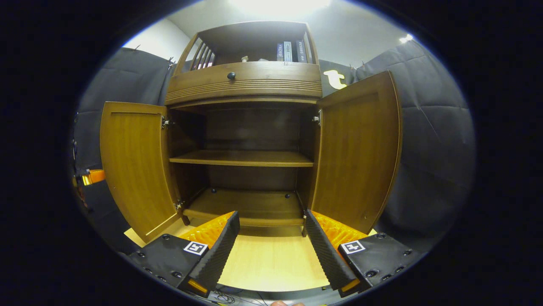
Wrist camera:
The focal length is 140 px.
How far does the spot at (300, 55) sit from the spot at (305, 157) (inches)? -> 20.7
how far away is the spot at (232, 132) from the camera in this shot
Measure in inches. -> 28.5
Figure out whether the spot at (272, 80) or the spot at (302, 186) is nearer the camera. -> spot at (272, 80)
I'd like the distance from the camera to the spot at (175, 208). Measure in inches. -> 16.4
